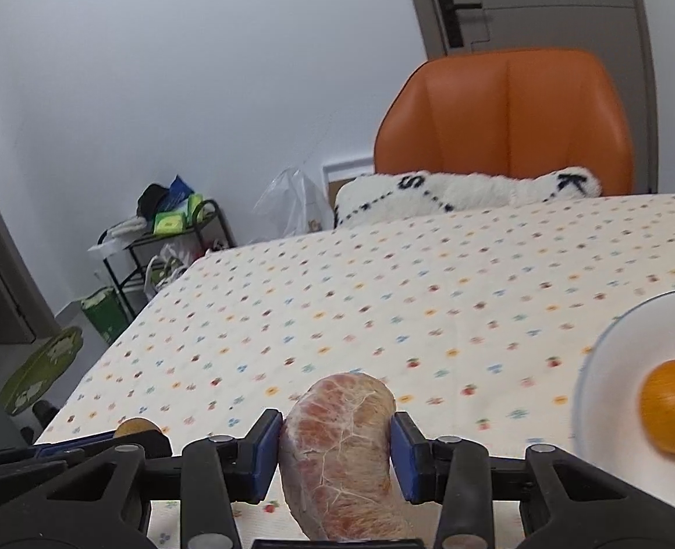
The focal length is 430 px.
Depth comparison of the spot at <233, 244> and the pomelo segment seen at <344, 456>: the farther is the spot at <233, 244>.
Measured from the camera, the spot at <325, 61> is 153 centimetres away.
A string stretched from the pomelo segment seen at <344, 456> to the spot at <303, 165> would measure 174 centimetres.
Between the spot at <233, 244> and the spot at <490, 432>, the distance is 191 centimetres.
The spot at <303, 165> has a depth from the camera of 177 centimetres.
